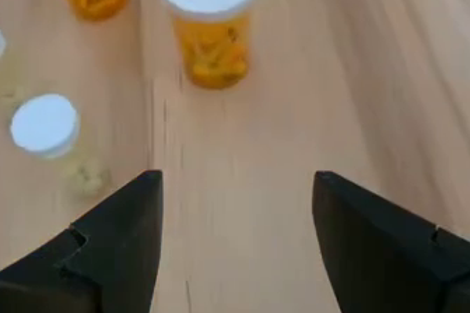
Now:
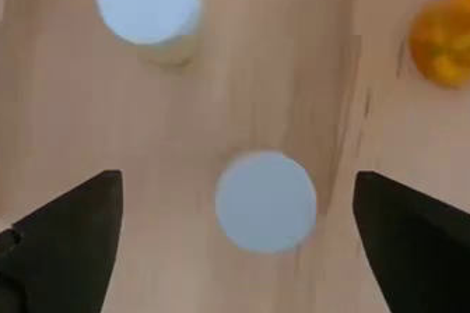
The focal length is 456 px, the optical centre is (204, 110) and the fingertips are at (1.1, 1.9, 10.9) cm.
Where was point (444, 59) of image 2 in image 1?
[199, 67]
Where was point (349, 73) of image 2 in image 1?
[148, 99]
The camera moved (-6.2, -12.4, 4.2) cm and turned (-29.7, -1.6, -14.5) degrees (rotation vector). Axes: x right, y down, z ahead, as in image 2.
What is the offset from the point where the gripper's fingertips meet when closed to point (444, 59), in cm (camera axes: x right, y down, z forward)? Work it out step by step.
Same point in image 1: (199, 67)
Lens distortion: small
Without the rotation = (199, 67) rotated by (29.7, 1.6, 14.5) degrees = (260, -205)
Parallax in y = -205 - 59 = -264 px
Pixels from centre = -205 - 110 = -315 px
Depth = (focal length * move down - pixels from centre * move ahead) / parallax = (456 * (-12.4) - (-315) * 4.2) / (-264) = (-5654.4 - (-1323)) / (-264) = -4331.4 / (-264) = 16.4 cm
Right of the camera = (x - centre x) * depth / focal length = (444 - 204) * 16.4 / 456 = 8.6 cm
Down from the camera = (y - centre y) * depth / focal length = (59 - 110) * 16.4 / 456 = -1.8 cm
Offset = (right, down, depth) - fingertips = (8.6, -1.8, 16.4) - (1.1, 1.9, 10.9) = (7.5, -3.7, 5.5) cm
If I closed now, would that point be between the fingertips? no
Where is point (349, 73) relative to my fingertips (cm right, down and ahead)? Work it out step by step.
Same point in image 1: (148, 99)
Lens distortion: small
Without the rotation = (148, 99) rotated by (29.7, 1.6, 14.5) degrees = (192, -177)
Parallax in y = -177 - 73 = -250 px
Pixels from centre = -177 - 110 = -287 px
Depth = (focal length * move down - pixels from centre * move ahead) / parallax = (456 * (-12.4) - (-287) * 4.2) / (-250) = (-5654.4 - (-1205.4)) / (-250) = -4449 / (-250) = 17.8 cm
Right of the camera = (x - centre x) * depth / focal length = (349 - 204) * 17.8 / 456 = 5.7 cm
Down from the camera = (y - centre y) * depth / focal length = (73 - 110) * 17.8 / 456 = -1.4 cm
Offset = (right, down, depth) - fingertips = (5.7, -1.4, 17.8) - (1.1, 1.9, 10.9) = (4.6, -3.3, 6.9) cm
If I closed now, would that point be between the fingertips? no
